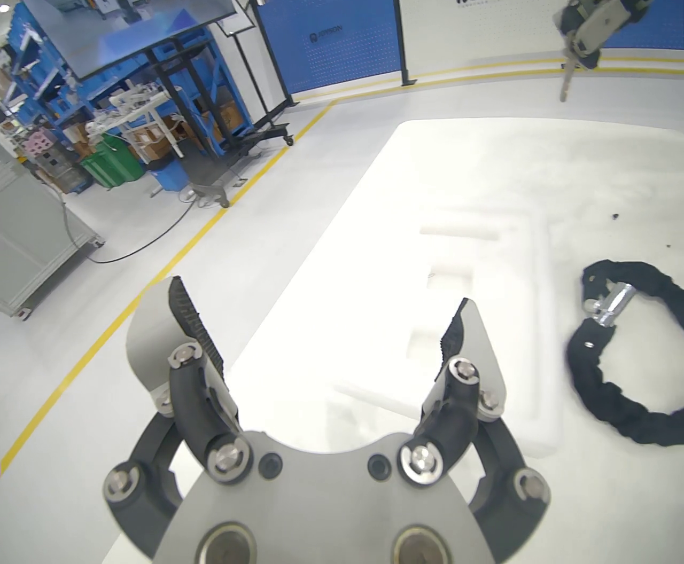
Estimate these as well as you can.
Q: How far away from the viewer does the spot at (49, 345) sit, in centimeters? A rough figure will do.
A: 156 centimeters
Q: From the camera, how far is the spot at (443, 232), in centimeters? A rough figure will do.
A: 36 centimeters
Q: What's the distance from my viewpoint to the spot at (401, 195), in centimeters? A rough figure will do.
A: 47 centimeters
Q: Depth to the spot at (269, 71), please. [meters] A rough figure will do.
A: 2.96 meters
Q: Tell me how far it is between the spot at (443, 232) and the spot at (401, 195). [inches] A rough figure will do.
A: 6 inches
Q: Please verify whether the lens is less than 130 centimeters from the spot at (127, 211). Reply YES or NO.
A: NO
